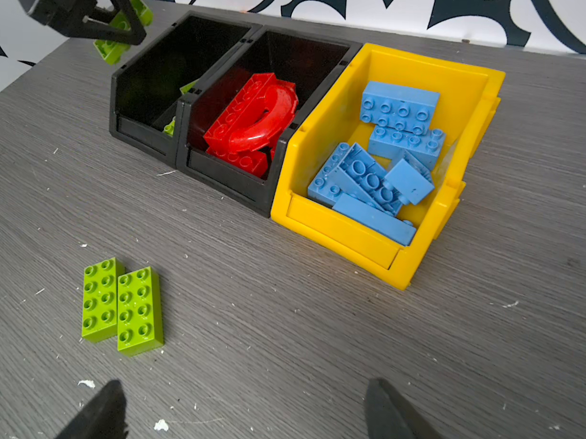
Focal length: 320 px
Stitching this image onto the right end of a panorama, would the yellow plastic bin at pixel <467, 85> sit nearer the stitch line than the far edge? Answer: no
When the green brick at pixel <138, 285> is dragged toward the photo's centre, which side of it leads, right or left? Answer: right
